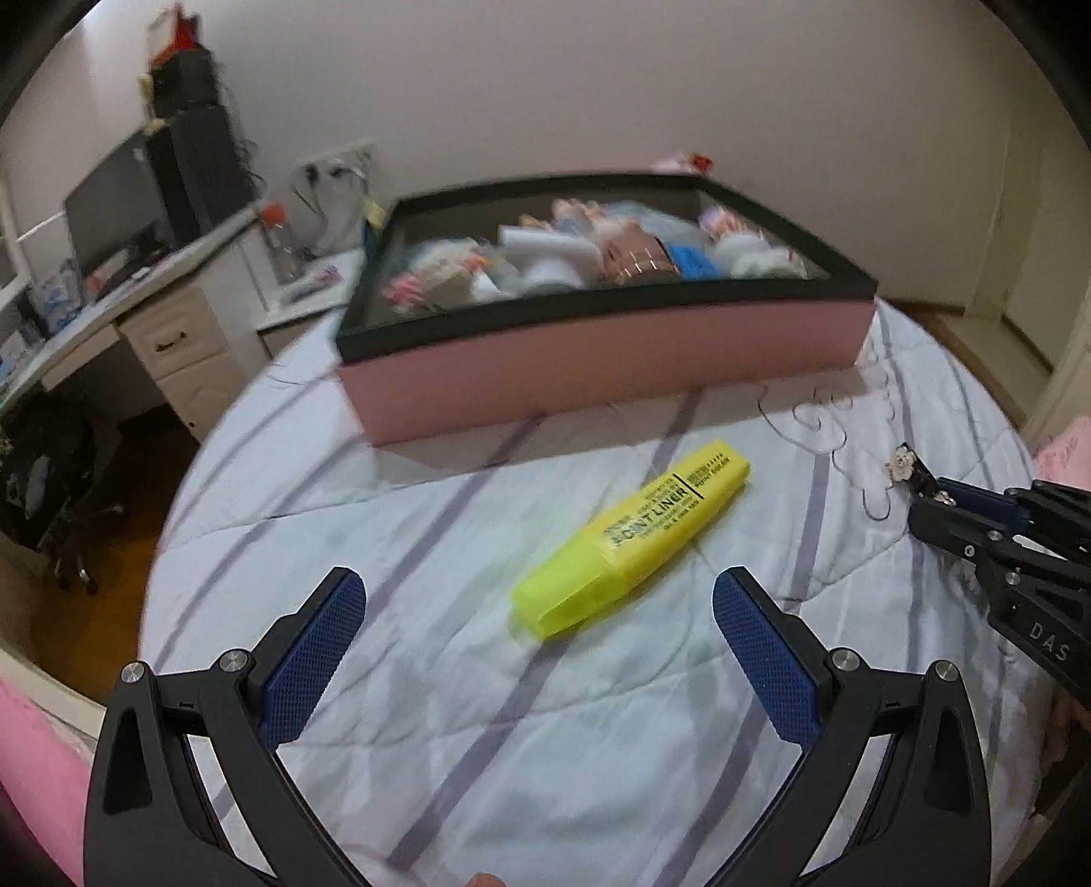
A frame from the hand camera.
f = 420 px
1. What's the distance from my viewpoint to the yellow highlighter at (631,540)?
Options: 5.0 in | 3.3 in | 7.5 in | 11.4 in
5.0 in
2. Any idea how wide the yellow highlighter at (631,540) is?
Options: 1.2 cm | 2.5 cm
2.5 cm
